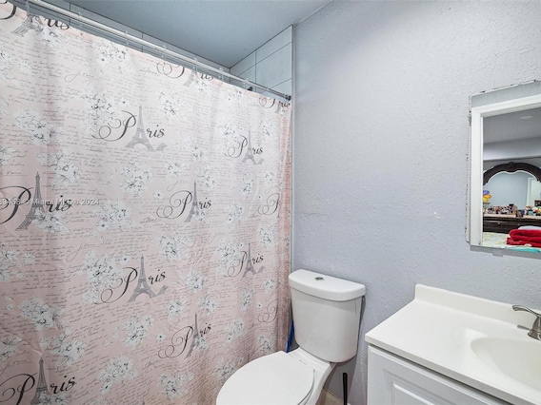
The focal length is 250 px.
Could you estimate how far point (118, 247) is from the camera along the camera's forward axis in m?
1.06

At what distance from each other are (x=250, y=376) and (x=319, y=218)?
860mm

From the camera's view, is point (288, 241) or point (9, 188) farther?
point (288, 241)

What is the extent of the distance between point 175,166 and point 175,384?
3.32ft

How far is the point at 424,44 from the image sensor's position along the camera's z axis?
1.06 metres

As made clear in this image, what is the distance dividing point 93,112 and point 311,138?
42.1 inches

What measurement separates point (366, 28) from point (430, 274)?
48.3 inches

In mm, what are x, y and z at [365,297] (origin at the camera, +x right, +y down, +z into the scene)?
(488, 484, 1268)

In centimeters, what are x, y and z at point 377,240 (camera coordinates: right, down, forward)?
(53, 18, 122)

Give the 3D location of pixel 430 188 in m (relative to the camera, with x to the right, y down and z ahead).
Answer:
(0.68, -0.06, 1.04)

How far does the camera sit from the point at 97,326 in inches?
40.1

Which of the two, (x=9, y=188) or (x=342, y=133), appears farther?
(x=342, y=133)

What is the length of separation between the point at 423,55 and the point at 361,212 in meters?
0.75

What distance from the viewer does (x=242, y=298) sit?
4.72ft

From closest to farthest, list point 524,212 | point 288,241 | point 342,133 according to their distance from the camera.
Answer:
1. point 524,212
2. point 342,133
3. point 288,241

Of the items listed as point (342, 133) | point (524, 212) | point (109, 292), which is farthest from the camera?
point (342, 133)

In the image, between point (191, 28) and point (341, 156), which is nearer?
point (341, 156)

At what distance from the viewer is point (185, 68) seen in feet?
3.93

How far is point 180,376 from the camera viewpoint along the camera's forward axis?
1.20 meters

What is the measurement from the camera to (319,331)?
4.08 ft

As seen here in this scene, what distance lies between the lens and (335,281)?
1301 mm

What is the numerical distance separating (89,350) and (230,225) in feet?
2.48

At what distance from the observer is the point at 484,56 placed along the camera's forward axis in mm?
907
